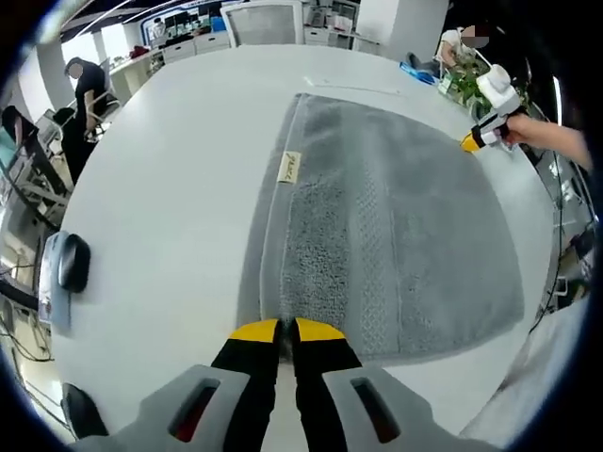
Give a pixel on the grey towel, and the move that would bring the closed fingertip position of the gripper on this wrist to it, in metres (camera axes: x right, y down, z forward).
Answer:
(377, 235), offset (0.067, -0.045, 0.022)

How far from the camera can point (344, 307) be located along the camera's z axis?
4.82 inches

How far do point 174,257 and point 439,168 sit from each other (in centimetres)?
30.1

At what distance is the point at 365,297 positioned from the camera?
12.6 centimetres

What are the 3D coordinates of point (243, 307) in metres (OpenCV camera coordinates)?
(-0.034, 0.053, 0.124)

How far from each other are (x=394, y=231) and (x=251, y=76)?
0.411m

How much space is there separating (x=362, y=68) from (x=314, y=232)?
62.1 cm

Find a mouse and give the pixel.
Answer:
(73,262)

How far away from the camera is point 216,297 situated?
0.127 meters

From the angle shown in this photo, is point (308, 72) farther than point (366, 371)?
Yes

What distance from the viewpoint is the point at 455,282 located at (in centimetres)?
13.1

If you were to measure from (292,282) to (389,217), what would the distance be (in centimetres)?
9.7

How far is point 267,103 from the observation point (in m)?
0.258

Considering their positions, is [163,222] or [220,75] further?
[220,75]

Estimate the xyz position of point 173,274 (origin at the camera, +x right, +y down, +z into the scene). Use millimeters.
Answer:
(-94, 35, 131)

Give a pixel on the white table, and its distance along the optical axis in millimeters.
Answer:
(189, 169), 182 millimeters

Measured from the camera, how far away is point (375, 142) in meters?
0.195

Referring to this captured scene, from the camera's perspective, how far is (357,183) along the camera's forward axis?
165 millimetres

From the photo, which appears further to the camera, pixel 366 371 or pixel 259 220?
pixel 259 220

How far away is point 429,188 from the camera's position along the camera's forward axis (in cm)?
17.6
